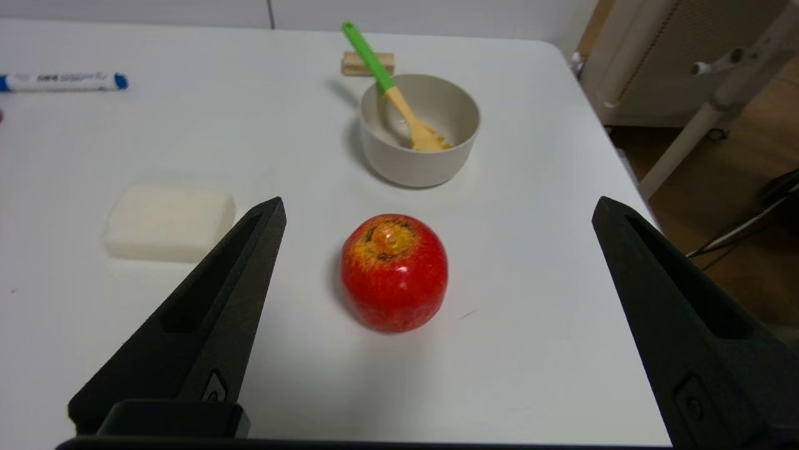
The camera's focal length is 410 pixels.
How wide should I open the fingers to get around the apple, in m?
0.072 m
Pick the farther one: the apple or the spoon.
The spoon
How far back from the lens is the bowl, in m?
0.361 m
